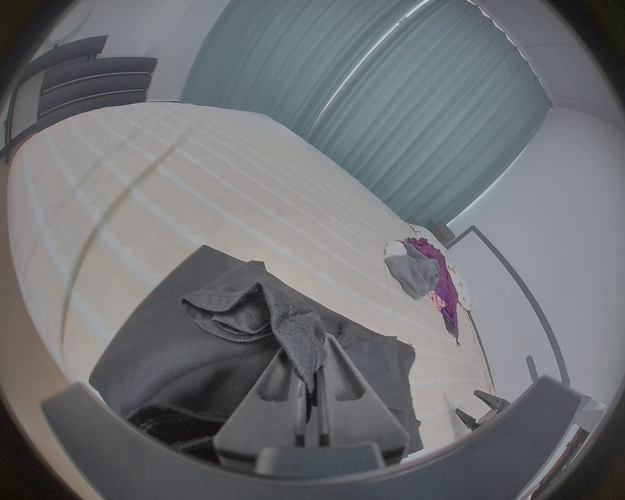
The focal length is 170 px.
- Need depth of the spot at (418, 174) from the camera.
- 1.323 m
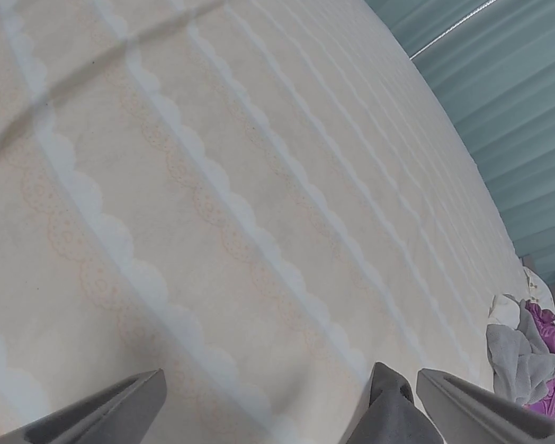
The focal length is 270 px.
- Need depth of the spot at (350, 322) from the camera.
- 0.201 m
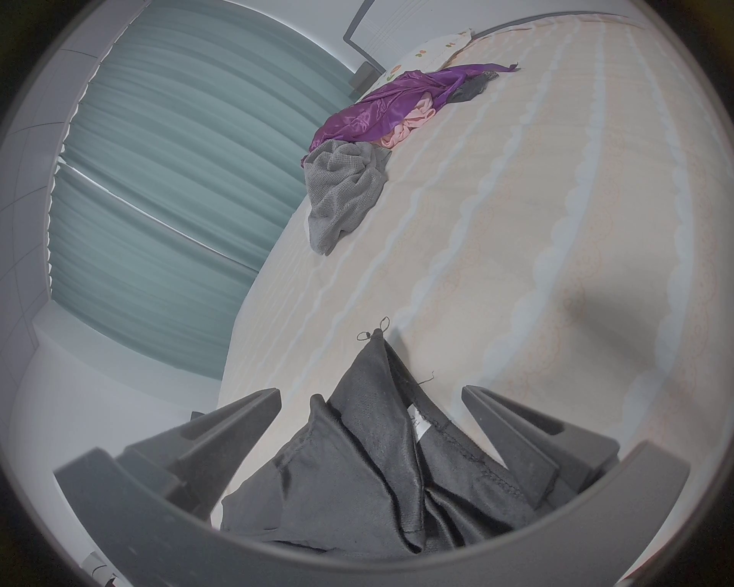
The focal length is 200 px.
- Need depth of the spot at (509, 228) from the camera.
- 0.115 m
